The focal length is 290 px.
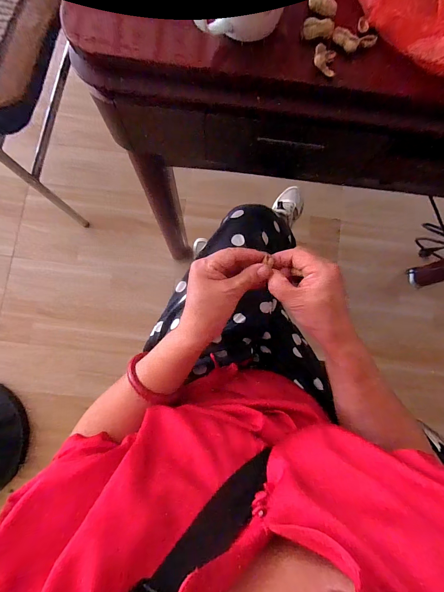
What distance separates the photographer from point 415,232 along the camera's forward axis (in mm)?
968

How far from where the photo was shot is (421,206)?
92.2cm

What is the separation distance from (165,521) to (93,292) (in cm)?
99.9

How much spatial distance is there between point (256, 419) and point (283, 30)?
1.346 feet

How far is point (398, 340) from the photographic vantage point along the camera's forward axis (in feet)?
3.785

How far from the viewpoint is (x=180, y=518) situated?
21.4cm

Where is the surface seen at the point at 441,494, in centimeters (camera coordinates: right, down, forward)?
(16.8, 15.2, 22.3)

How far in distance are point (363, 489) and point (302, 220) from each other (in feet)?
3.183

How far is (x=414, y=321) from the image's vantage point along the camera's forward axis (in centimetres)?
110.9

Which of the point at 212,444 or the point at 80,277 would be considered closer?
the point at 212,444

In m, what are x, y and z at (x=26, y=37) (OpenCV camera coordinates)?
(-0.422, -0.558, 0.626)

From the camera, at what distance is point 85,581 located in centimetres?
16.7

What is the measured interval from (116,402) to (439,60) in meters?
0.484

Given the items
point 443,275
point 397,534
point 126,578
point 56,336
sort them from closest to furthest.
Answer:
1. point 126,578
2. point 397,534
3. point 443,275
4. point 56,336

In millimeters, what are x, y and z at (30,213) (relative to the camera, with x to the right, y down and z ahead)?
(-699, -300, 1057)

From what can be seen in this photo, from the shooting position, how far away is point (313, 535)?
18.7 centimetres

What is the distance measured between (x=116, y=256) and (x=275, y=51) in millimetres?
888

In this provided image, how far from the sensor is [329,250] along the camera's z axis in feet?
3.600

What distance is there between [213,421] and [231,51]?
0.398 m

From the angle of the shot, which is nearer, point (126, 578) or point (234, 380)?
point (126, 578)

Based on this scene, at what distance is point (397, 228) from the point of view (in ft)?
3.340

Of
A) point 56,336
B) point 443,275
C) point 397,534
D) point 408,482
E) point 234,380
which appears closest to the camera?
point 397,534

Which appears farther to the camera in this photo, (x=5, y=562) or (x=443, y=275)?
(x=443, y=275)
